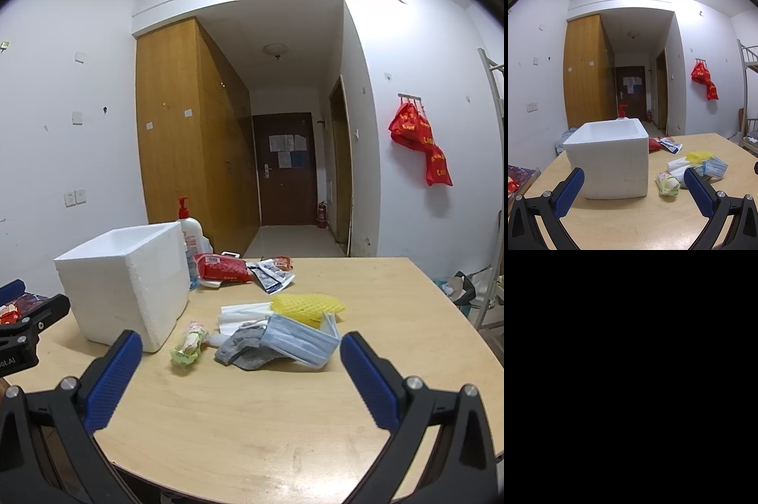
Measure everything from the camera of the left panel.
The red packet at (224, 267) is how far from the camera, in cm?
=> It's roughly 50.6 cm from the lens.
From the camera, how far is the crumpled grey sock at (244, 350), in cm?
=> Looks like 29.1 cm.
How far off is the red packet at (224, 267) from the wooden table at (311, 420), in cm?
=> Just about 36.2 cm.
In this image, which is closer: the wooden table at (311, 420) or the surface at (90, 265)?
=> The wooden table at (311, 420), I think.
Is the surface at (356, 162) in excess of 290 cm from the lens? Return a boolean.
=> False
